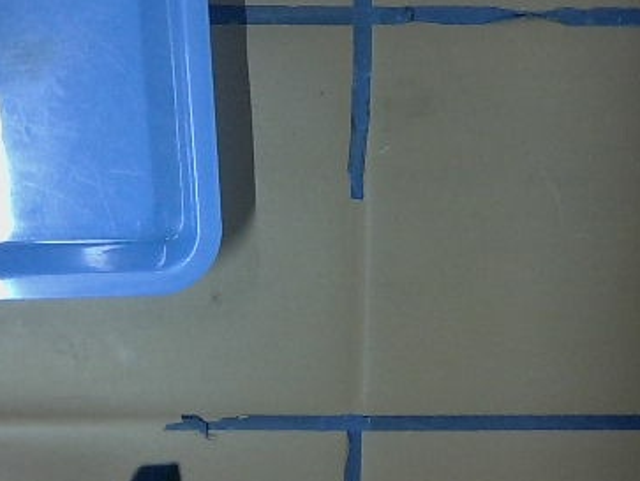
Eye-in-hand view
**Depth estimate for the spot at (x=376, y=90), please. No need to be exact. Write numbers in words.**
Forty-four centimetres

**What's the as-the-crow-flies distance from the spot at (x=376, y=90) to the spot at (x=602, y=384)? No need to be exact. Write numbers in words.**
Twenty-two centimetres

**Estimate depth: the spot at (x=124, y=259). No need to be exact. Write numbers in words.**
Forty-five centimetres

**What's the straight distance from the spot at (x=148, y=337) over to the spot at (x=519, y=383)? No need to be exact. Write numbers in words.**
Twenty-two centimetres

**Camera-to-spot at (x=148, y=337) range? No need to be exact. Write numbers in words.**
Forty-eight centimetres

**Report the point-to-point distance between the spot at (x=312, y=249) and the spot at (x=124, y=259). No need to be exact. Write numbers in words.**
Ten centimetres

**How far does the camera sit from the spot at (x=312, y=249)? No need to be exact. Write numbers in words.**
Forty-seven centimetres

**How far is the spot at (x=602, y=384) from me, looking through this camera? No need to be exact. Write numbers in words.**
Forty-nine centimetres

